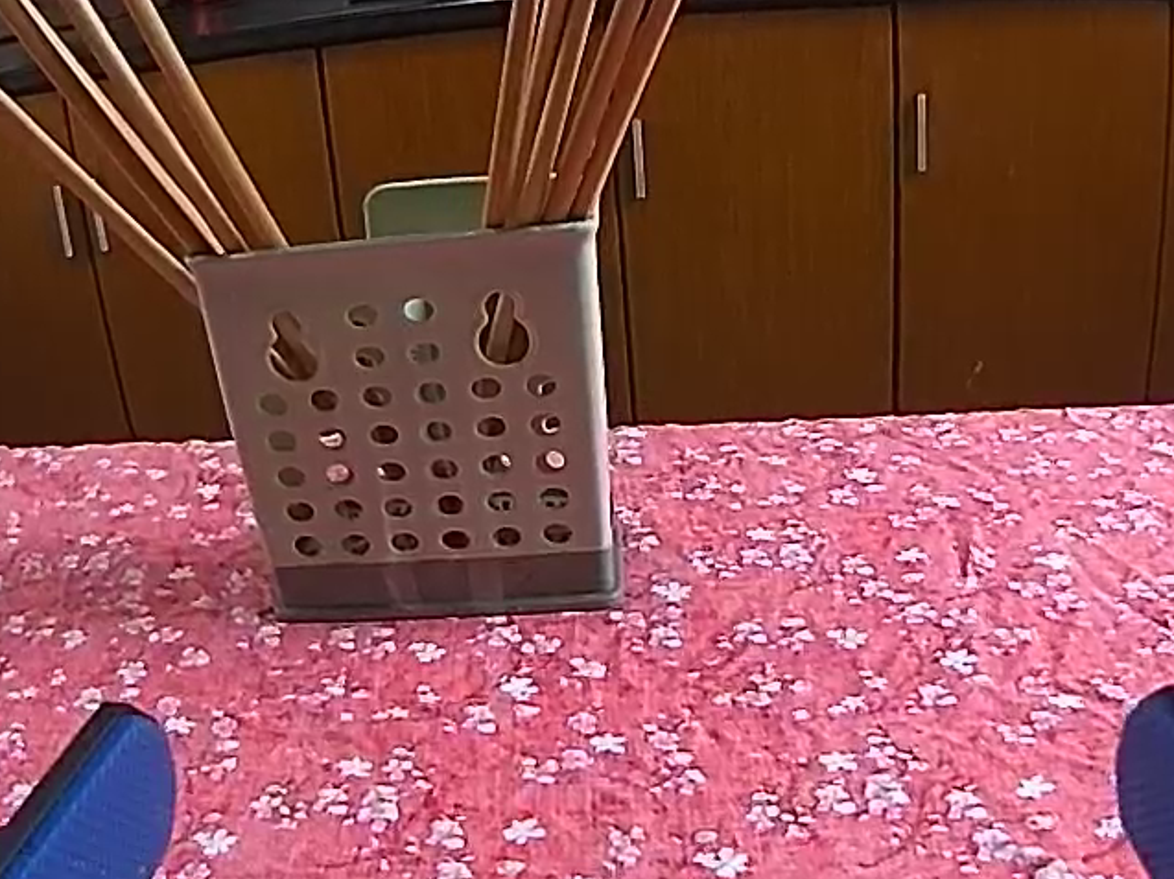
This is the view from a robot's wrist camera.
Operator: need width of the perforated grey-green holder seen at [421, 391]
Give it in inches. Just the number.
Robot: 5.2
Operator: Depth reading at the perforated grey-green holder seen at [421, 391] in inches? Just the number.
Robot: 14.9
